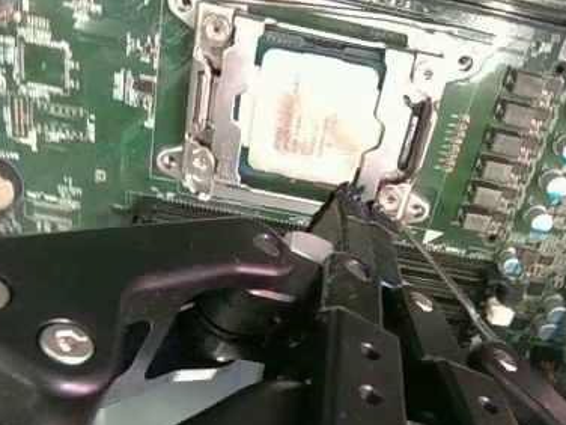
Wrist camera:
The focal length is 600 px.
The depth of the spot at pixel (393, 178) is 21.8 cm.
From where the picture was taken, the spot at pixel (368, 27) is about 19.6 cm away.
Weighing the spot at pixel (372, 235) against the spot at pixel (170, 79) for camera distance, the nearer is the spot at pixel (372, 235).
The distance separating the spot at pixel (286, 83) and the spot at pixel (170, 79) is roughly 4.1 cm.
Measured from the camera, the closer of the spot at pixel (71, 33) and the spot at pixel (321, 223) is the spot at pixel (321, 223).
